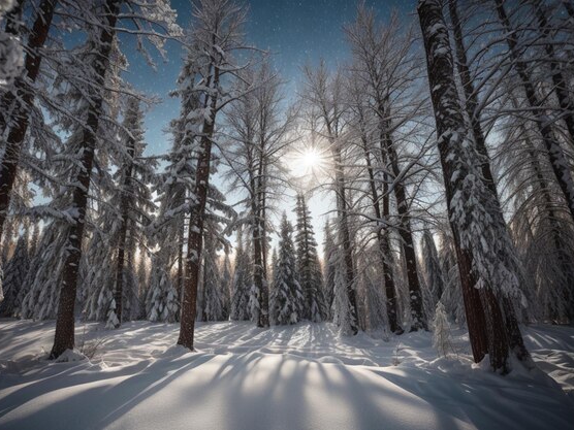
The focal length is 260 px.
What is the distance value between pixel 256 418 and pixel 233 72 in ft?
27.6

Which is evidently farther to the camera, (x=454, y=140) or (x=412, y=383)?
(x=454, y=140)

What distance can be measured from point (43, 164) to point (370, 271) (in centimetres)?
1078

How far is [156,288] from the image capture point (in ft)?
63.5

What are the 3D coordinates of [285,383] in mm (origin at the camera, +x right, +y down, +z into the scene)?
(-27, 2053, 3115)

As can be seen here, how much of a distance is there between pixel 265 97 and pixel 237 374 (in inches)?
519

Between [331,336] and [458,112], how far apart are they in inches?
407

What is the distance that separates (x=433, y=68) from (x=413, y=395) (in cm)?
525

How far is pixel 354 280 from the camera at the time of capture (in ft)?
31.3

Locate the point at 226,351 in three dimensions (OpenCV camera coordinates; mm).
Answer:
(-1919, 4283, 7970)

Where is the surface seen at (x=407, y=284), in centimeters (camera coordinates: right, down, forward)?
(485, 280, 1051)

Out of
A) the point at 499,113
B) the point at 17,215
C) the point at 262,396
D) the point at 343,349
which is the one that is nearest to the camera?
the point at 262,396

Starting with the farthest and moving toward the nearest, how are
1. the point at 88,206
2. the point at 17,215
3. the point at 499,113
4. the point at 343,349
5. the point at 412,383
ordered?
the point at 343,349 → the point at 88,206 → the point at 17,215 → the point at 499,113 → the point at 412,383

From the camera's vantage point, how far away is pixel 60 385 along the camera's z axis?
334 cm

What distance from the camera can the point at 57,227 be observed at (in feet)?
24.7

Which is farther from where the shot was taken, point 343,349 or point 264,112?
point 264,112

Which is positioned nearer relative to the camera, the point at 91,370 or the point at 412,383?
the point at 412,383

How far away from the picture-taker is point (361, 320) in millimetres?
11643

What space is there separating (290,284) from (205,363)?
18821 millimetres

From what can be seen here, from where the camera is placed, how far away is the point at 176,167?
13.5m

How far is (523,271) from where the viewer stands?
12.3 feet

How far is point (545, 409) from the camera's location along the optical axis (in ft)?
9.07

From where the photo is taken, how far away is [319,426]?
7.45ft
